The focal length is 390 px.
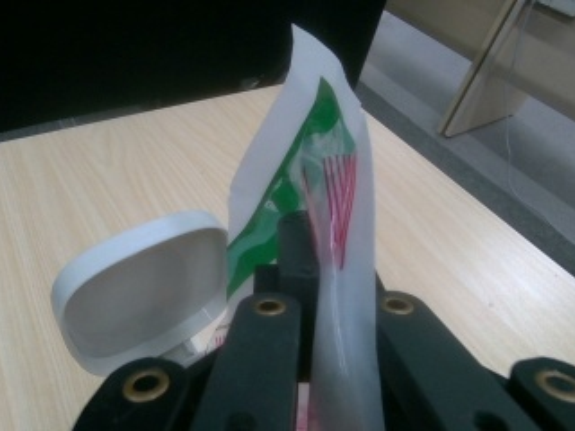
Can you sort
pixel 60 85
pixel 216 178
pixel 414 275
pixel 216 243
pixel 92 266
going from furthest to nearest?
pixel 60 85 → pixel 216 178 → pixel 414 275 → pixel 216 243 → pixel 92 266

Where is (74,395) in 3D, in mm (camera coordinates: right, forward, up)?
(-143, 256, -122)

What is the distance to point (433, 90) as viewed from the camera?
201.0 cm

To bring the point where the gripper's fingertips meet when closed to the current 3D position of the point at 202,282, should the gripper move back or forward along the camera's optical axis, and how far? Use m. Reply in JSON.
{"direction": "forward", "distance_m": 0.065}

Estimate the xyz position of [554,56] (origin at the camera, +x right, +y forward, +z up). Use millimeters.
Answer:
(901, 1348, 539)

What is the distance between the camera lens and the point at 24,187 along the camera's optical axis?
366 mm

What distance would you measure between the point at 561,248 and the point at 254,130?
136.2 cm

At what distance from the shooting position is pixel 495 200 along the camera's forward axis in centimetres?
150.7

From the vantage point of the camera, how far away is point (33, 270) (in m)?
0.311

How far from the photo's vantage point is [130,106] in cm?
85.2

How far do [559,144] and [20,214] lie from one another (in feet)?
7.138

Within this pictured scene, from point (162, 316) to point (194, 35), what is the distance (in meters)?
0.791

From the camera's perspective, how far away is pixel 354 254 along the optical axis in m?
0.078

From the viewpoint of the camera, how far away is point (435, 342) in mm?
65

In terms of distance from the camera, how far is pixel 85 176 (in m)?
0.389

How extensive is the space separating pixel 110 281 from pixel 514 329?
1.169 ft

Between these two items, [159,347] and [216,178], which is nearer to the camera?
[159,347]

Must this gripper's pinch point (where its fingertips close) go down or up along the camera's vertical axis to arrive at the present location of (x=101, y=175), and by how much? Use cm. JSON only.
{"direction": "up", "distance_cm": 4.8}

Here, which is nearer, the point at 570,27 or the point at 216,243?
the point at 216,243

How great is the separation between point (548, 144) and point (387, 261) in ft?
6.170

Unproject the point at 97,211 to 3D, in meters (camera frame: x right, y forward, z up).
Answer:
(-0.180, 0.363, 0.004)

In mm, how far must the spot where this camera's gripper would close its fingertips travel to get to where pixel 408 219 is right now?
342

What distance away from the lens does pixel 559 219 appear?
149.3cm

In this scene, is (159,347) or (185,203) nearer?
(159,347)

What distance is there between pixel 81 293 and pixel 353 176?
3.99 inches

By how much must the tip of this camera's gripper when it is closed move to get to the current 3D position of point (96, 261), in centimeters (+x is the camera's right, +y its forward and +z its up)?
(-6.9, 1.6, -0.9)

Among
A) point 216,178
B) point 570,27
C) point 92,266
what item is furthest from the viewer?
point 570,27
